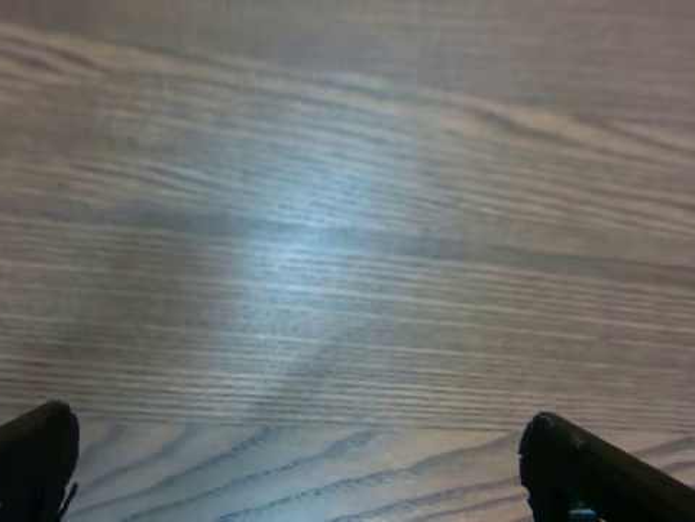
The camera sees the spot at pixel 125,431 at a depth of 18.7 centimetres.
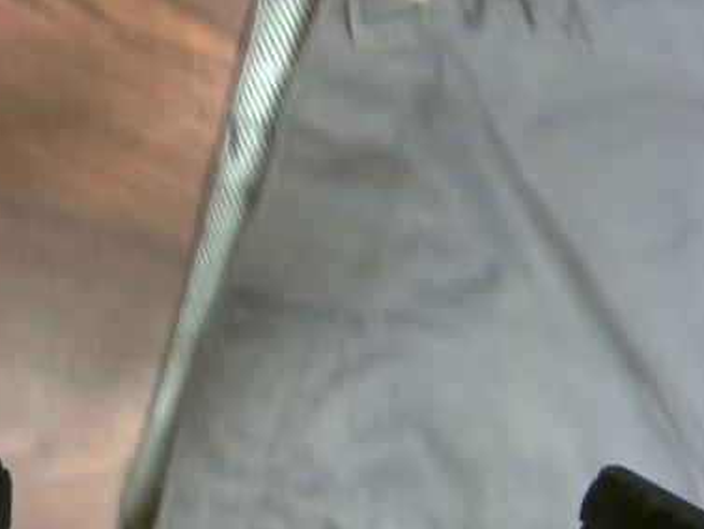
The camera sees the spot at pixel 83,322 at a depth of 20.4 centimetres.
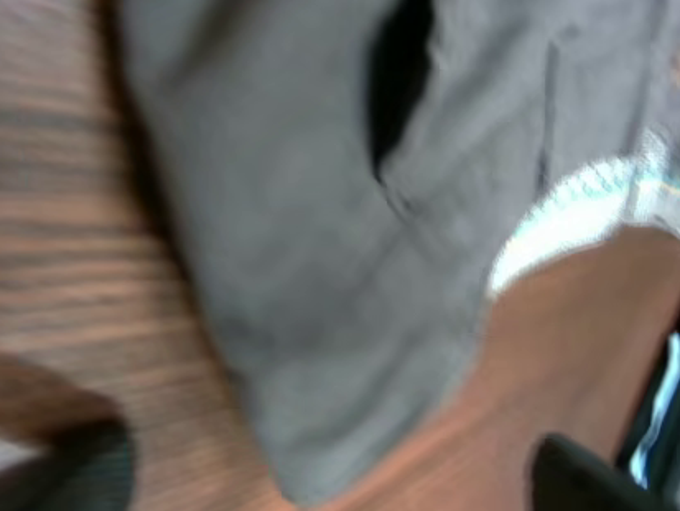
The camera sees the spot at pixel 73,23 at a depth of 6.9 centimetres.
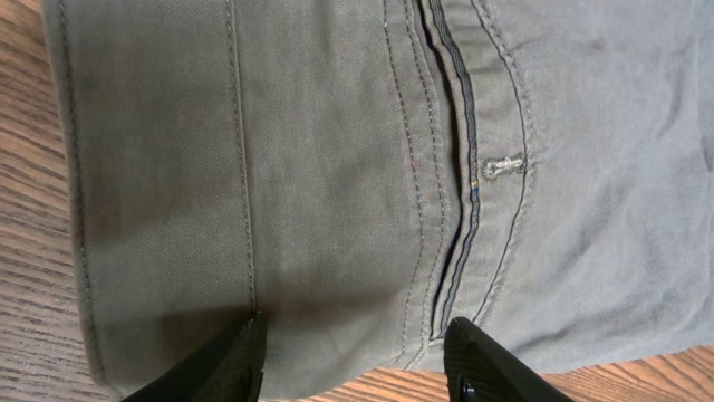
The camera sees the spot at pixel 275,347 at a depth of 13.9 centimetres.
